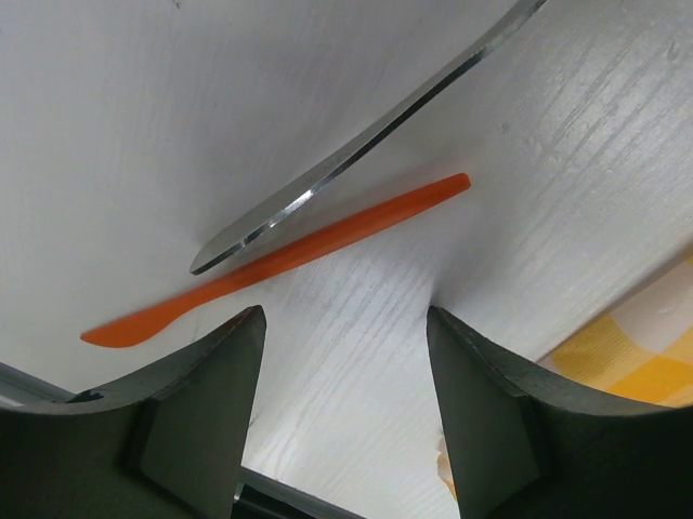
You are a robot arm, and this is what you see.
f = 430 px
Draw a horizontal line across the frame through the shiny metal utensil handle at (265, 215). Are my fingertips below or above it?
below
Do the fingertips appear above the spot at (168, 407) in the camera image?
yes
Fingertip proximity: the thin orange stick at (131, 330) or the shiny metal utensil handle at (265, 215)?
the shiny metal utensil handle
